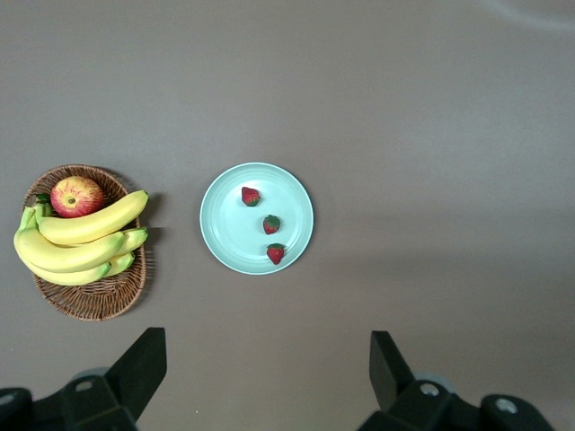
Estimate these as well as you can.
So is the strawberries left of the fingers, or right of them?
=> left
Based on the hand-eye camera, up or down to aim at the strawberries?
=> up
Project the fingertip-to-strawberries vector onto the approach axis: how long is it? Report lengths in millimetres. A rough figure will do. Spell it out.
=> four hundred forty-one millimetres
